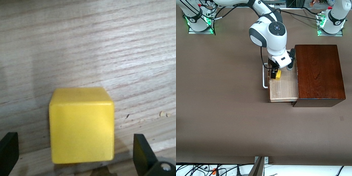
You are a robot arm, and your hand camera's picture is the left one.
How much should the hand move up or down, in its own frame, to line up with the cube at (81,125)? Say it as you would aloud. two centimetres up
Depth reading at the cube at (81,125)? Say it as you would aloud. fifteen centimetres
